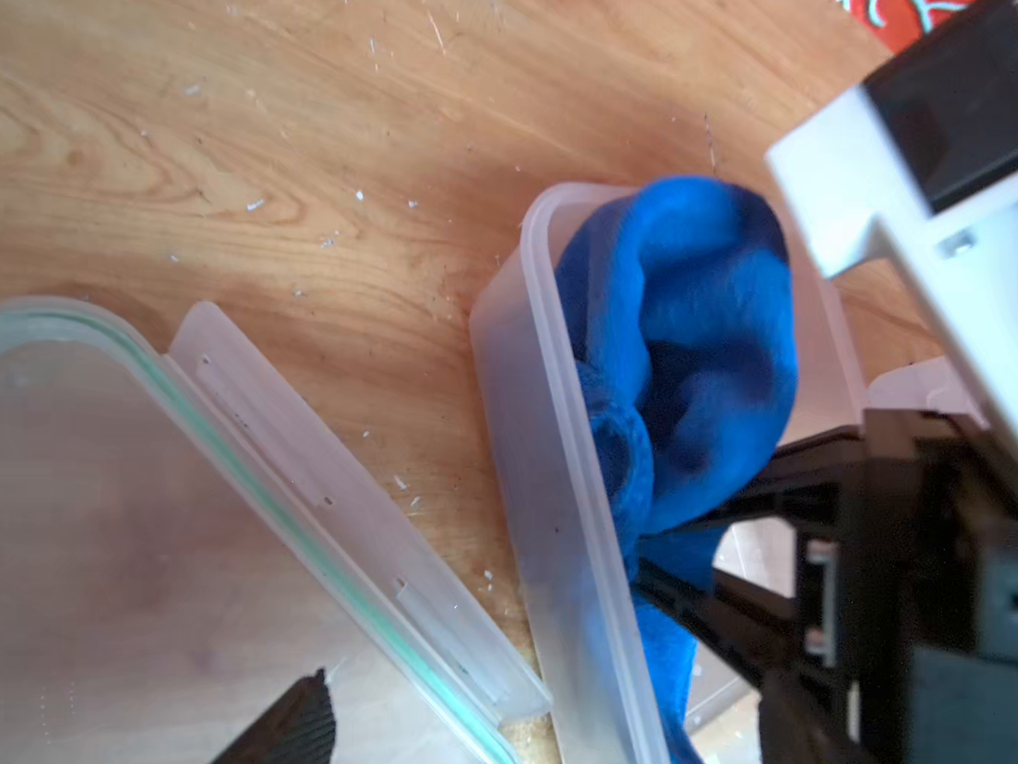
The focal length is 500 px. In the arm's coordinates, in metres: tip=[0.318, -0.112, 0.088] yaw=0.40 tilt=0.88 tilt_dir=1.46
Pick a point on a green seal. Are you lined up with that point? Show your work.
Green seal: at (46, 562)
Going straight down, the gripper lands at: (436, 654)
Offset right in the picture: about -0.091 m
Offset up in the picture: about 0.024 m
Picture right, in the arm's axes = (cos(yaw), sin(yaw)) = (cos(0.40), sin(0.40)) = (0.921, 0.389)
Picture up, in the arm's axes = (-sin(yaw), cos(yaw)) = (-0.389, 0.921)
Move = offset right * picture right + offset up * picture up = -0.091 * (0.921, 0.389) + 0.024 * (-0.389, 0.921) = (-0.093, -0.013) m
Goal = tip + move = (0.318, -0.112) + (-0.093, -0.013) = (0.225, -0.125) m
Length of the move = sqrt((-0.093)^2 + (-0.013)^2) = 0.094 m
Lined up (within 0.02 m)? 0.094 >= 0.02, so no
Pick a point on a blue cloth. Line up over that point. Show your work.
Blue cloth: at (674, 322)
Going straight down, the gripper lands at: (436, 654)
Offset right in the picture: about 0.048 m
Offset up in the picture: about 0.086 m
Picture right, in the arm's axes = (cos(yaw), sin(yaw)) = (cos(0.40), sin(0.40)) = (0.921, 0.389)
Picture up, in the arm's axes = (-sin(yaw), cos(yaw)) = (-0.389, 0.921)
Move = offset right * picture right + offset up * picture up = 0.048 * (0.921, 0.389) + 0.086 * (-0.389, 0.921) = (0.011, 0.098) m
Goal = tip + move = (0.318, -0.112) + (0.011, 0.098) = (0.329, -0.014) m
Length of the move = sqrt(0.011^2 + 0.098^2) = 0.099 m
Lined up before the move (within 0.02 m)? 0.099 >= 0.02, so no
